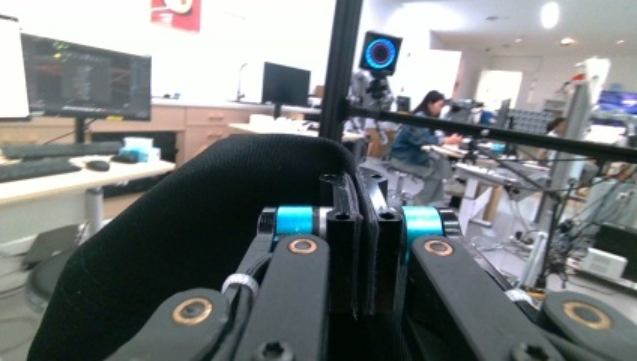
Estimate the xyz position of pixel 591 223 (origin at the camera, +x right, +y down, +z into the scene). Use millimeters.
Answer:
(2035, 323, 2414)

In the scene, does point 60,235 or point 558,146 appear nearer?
point 558,146

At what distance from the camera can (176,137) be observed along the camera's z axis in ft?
8.19

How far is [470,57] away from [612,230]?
361.2 cm

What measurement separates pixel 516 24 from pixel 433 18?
1.15 m

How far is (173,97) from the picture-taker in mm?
2544

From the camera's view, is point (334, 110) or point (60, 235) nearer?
point (334, 110)

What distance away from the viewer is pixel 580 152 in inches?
34.43

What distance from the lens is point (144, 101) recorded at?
5.189 ft

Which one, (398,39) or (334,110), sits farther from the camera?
(334,110)

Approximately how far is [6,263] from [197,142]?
1379 millimetres

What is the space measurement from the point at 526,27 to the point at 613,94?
4.843ft

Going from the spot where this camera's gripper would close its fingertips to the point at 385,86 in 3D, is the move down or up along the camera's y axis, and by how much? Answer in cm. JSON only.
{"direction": "up", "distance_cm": 34.9}

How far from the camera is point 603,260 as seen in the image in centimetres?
229.4

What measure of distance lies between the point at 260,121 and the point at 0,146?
4.919 feet

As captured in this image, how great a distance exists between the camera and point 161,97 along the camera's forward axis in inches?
97.46

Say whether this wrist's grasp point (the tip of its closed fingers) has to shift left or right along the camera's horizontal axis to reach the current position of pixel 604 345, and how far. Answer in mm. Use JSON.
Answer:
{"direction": "right", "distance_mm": 33}

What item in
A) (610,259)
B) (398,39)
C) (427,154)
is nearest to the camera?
(398,39)

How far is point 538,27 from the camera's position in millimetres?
4587

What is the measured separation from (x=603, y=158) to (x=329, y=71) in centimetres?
90.6

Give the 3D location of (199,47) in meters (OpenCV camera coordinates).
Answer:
(-1.146, -1.271, 3.110)

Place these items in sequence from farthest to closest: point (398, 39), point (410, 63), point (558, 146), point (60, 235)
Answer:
1. point (410, 63)
2. point (60, 235)
3. point (398, 39)
4. point (558, 146)

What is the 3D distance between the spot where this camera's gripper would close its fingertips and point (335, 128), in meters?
1.24

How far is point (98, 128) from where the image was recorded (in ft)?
6.55

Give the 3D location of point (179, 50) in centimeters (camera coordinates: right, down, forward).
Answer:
(-127.8, -119.1, 297.9)

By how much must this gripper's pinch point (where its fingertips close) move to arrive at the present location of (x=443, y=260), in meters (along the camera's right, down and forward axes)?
(0.017, 0.009, -0.046)

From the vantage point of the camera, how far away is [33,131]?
1.76 metres
